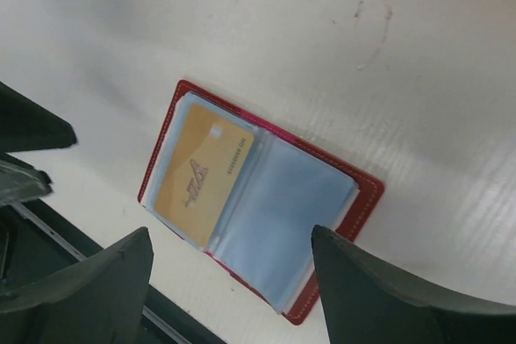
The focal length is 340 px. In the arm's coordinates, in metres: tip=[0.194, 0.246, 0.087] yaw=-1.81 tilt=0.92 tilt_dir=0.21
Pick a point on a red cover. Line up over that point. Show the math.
Red cover: pixel (370, 187)
Spot straight below the gripper: (288, 215)
Offset right in the image ≈ 0.044 m
Offset up in the image ≈ 0.018 m
Image right, in the arm's axes = (cos(yaw), sin(yaw)) = (cos(-1.81), sin(-1.81)) = (-0.237, -0.972)
Image up, in the arm's axes = (-sin(yaw), cos(yaw)) = (0.972, -0.237)
Move = offset right × image right + offset up × image up = 0.044 × (-0.237, -0.972) + 0.018 × (0.972, -0.237) = (0.007, -0.047) m
Target = tip + move = (0.194, 0.246) + (0.007, -0.047) = (0.201, 0.199) m
Length of the move = √(0.007² + (-0.047)²) = 0.048 m
Already lined up (within 0.02 m)? 0.048 ≥ 0.02, so no
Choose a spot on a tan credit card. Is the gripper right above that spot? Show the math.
Tan credit card: pixel (212, 147)
Spot straight below the gripper: (288, 215)
Offset right in the image ≈ -0.053 m
Offset up in the image ≈ 0.042 m
Image right, in the arm's axes = (cos(yaw), sin(yaw)) = (cos(-1.81), sin(-1.81)) = (-0.237, -0.972)
Image up, in the arm's axes = (-sin(yaw), cos(yaw)) = (0.972, -0.237)
Move = offset right × image right + offset up × image up = -0.053 × (-0.237, -0.972) + 0.042 × (0.972, -0.237) = (0.053, 0.042) m
Target = tip + move = (0.194, 0.246) + (0.053, 0.042) = (0.247, 0.288) m
Length of the move = √(0.053² + 0.042²) = 0.068 m
Lined up (within 0.02 m)? 0.068 ≥ 0.02, so no
